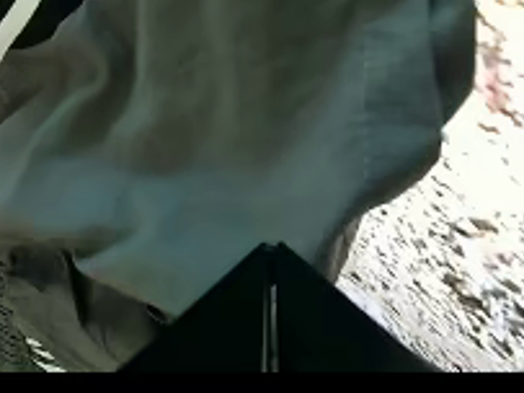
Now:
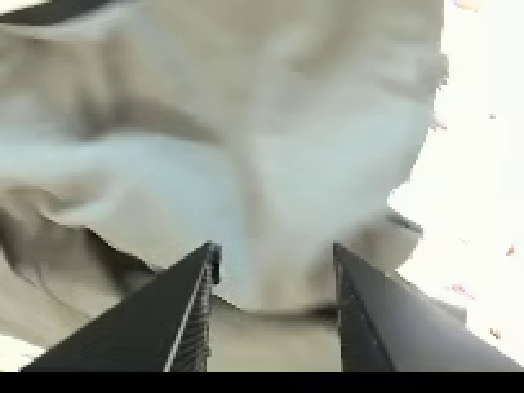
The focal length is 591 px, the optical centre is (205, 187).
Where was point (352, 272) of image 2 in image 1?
on the gripper
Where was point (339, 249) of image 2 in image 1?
on the gripper
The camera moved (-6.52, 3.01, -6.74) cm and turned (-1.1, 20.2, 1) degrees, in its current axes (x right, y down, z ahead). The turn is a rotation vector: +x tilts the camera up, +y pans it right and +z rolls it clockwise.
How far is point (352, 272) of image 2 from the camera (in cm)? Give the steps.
Match in image 1: it moves with the camera, so can't triangulate
Depth by eye ≈ 14.2 cm
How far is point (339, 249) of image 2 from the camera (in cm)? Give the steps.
Match in image 1: it moves with the camera, so can't triangulate
Depth by eye ≈ 16.1 cm
